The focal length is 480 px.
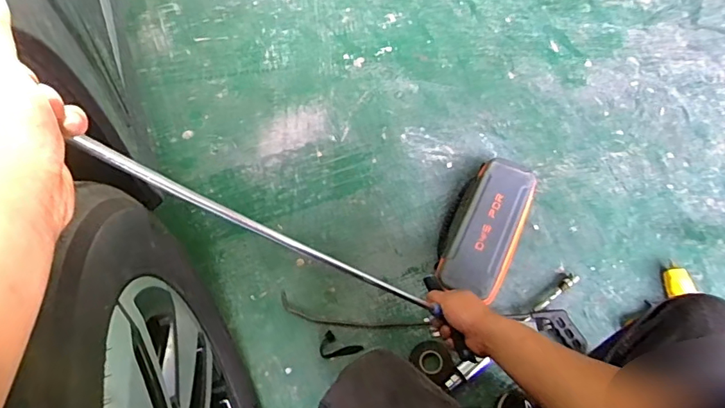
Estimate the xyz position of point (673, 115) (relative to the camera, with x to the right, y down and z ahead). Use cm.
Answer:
(82.5, -23.4, 126.8)

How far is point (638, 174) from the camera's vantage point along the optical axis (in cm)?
118.2

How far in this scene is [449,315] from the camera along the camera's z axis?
0.693 metres

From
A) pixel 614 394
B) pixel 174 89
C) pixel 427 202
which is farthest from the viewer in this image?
pixel 174 89

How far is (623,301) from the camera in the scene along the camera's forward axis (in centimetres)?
101.2

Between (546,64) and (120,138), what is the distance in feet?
3.913

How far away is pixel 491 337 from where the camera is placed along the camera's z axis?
63.9cm

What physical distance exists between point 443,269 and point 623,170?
0.558 metres

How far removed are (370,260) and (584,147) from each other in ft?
2.073

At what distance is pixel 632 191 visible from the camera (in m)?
1.150

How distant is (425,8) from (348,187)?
71.0 centimetres

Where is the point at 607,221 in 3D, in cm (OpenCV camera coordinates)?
(57.2, 4.1, 111.6)

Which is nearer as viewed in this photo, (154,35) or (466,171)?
(466,171)

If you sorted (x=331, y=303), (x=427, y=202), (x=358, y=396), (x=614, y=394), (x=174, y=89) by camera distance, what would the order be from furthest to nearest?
(x=174, y=89)
(x=427, y=202)
(x=331, y=303)
(x=358, y=396)
(x=614, y=394)

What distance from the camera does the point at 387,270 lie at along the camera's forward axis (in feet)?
3.459

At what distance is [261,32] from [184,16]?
0.824 feet

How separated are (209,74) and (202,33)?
16.9 centimetres

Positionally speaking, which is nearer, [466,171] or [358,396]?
[358,396]

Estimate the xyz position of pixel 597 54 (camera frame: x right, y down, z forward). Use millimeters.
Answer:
(689, -439, 1407)

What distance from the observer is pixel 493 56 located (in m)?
1.388

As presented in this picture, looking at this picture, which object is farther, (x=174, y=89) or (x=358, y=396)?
(x=174, y=89)

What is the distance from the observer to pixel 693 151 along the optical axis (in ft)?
3.987

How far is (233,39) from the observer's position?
4.629ft
